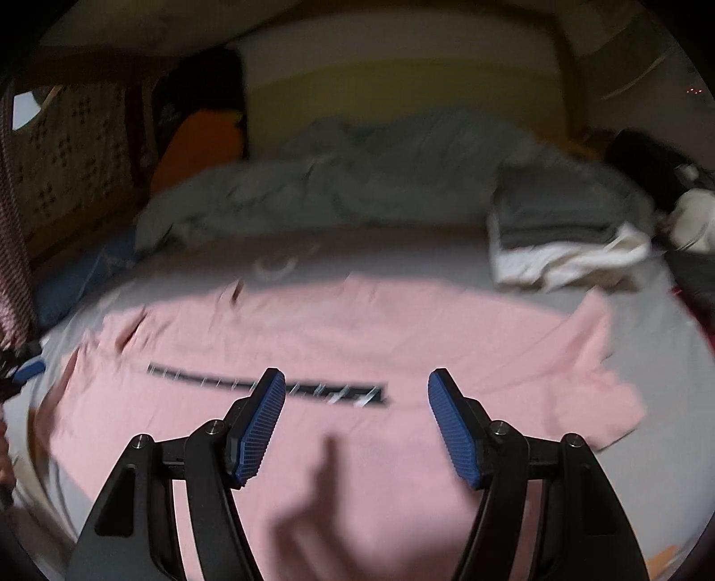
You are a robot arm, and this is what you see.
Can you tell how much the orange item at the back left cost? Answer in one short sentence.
No, I can't tell its price from what I see.
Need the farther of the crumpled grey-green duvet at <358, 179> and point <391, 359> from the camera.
the crumpled grey-green duvet at <358, 179>
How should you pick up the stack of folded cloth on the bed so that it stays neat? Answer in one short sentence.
I should support it from underneath and lift it slowly, keeping it level.
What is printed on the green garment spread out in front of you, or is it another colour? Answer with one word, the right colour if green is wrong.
Pink
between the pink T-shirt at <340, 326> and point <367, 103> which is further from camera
point <367, 103>
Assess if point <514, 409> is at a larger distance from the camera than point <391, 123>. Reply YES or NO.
NO
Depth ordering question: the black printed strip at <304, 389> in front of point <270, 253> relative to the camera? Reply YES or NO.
YES
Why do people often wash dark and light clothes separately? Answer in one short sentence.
They do it so that dye from the dark clothes doesn't stain the light ones.
